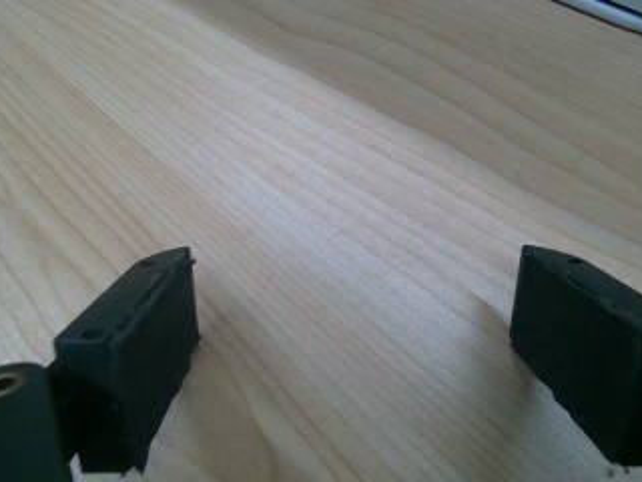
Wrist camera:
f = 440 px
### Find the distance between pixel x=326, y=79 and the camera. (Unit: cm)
Roughly 14.7 centimetres from the viewpoint.

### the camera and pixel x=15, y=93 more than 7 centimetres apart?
Yes

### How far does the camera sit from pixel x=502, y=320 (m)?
Close to 0.108 metres.

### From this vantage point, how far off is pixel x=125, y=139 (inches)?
5.3 inches, roughly.

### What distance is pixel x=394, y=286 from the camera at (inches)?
4.4 inches, roughly.

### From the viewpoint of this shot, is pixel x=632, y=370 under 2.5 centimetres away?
No

